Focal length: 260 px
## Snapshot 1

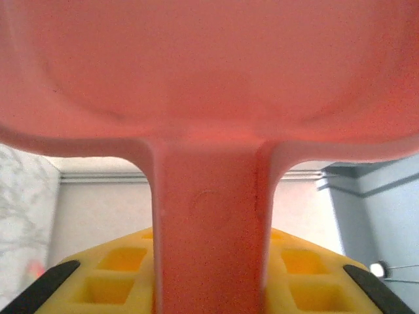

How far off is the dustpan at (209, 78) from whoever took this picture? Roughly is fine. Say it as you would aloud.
eighty-one millimetres
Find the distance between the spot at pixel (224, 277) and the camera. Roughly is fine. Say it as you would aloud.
fifty-nine millimetres
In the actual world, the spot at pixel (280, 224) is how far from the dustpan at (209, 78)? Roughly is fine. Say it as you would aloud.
nine hundred seven millimetres
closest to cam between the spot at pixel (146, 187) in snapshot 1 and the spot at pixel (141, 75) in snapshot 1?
the spot at pixel (141, 75) in snapshot 1
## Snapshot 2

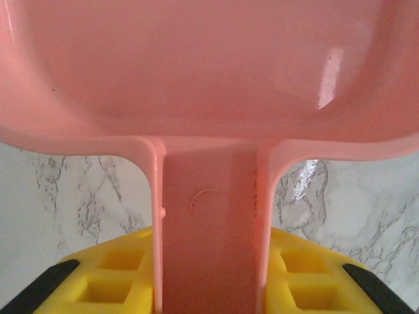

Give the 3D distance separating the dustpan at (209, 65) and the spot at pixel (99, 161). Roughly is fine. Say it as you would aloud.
eighty-six millimetres
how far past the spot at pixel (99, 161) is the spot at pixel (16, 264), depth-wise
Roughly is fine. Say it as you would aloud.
twenty-eight millimetres
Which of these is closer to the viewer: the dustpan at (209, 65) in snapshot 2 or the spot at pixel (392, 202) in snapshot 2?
the dustpan at (209, 65) in snapshot 2
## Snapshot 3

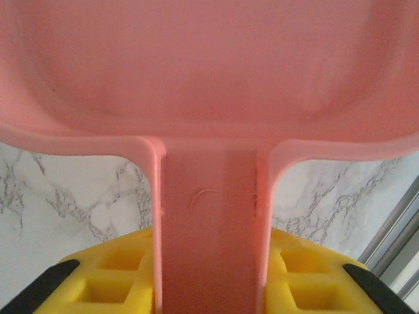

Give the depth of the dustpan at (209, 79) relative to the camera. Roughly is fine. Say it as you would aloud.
eighty-two millimetres
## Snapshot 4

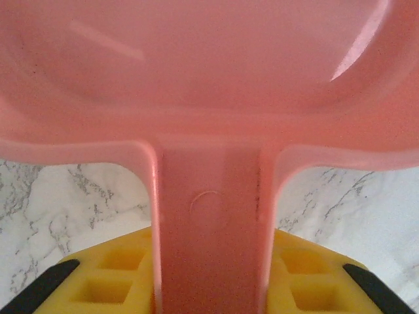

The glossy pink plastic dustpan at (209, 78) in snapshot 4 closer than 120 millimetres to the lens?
yes
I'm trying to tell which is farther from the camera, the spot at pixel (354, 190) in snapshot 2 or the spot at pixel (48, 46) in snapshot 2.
the spot at pixel (354, 190) in snapshot 2
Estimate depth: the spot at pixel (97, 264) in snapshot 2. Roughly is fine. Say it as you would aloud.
sixty-three millimetres
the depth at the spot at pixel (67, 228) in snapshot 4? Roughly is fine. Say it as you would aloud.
one hundred six millimetres
